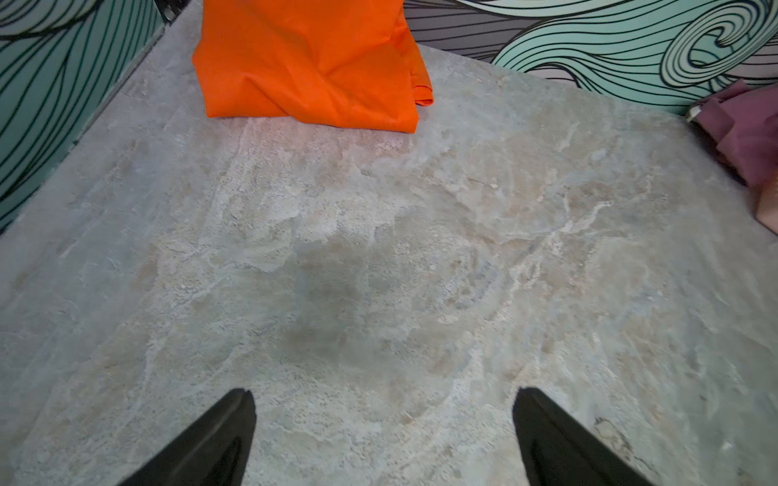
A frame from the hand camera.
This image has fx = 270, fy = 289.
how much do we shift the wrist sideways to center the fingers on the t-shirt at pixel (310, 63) left 7.1 cm
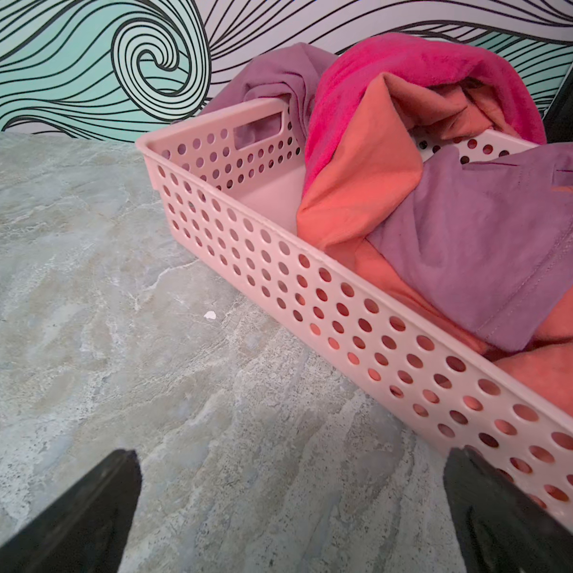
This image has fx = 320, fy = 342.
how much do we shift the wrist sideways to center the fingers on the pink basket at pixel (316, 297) right 1.7 cm
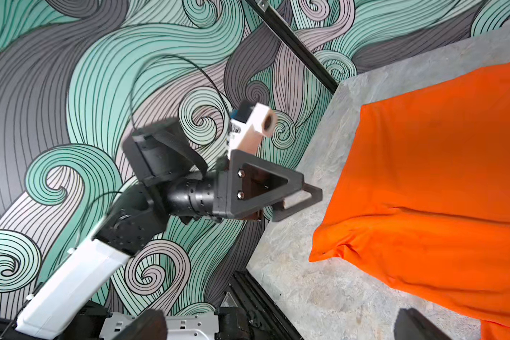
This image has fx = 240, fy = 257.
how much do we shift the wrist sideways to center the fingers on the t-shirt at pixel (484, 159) right 32.6 cm
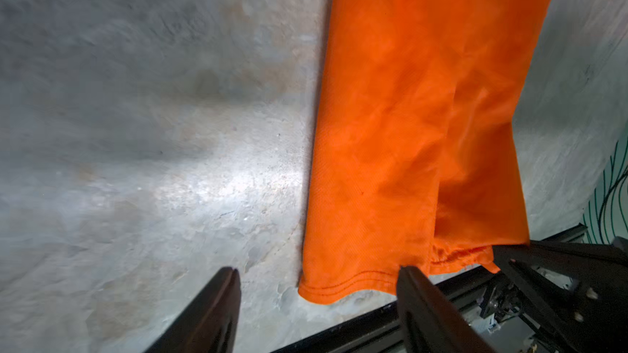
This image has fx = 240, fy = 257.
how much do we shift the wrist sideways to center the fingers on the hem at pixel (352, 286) right 2.8 cm
